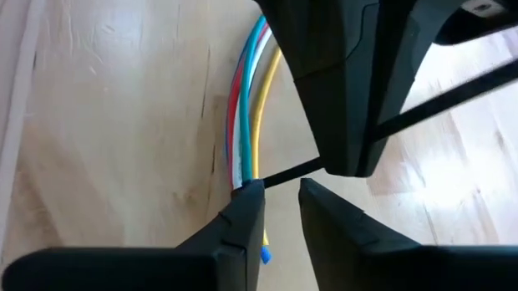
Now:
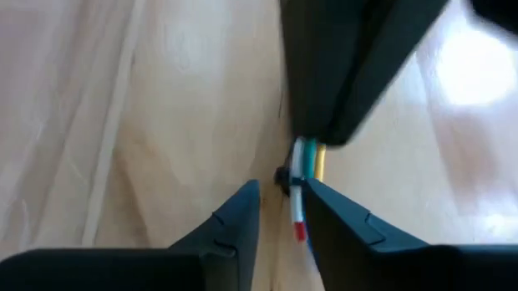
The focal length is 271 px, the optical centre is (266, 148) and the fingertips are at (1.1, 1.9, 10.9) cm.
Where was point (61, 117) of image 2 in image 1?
out of view
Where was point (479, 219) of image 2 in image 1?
[390, 196]
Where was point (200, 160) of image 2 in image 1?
[122, 166]
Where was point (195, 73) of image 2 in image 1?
[111, 73]
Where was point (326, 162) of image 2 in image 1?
[259, 158]
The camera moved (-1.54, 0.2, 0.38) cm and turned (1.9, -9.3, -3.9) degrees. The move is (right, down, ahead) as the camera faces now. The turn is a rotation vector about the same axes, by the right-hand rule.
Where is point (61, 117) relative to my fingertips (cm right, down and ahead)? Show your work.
In image 1: out of view, so can't triangulate
Estimated depth ≈ 13.1 cm
Right of the camera ≈ -10.1 cm
Down from the camera ≈ -1.5 cm
Offset = (right, down, depth) - fingertips = (-10.1, -1.5, 13.1) - (1.1, 1.9, 10.9) = (-11.2, -3.4, 2.2) cm
If I closed now, would that point be between the fingertips? no
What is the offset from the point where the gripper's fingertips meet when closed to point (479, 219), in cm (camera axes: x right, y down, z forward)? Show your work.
In image 1: (390, 196)
Lens distortion: small, but the shift is too small to rely on once the turn is undone
Estimated depth ≈ 13.2 cm
Right of the camera = (x - centre x) × depth / focal length = (479 - 266) × 13.2 / 271 = 10.4 cm
Down from the camera = (y - centre y) × depth / focal length = (219 - 148) × 13.2 / 271 = 3.5 cm
Offset = (right, down, depth) - fingertips = (10.4, 3.5, 13.2) - (1.1, 1.9, 10.9) = (9.3, 1.6, 2.3) cm
If I closed now, would that point be between the fingertips? no
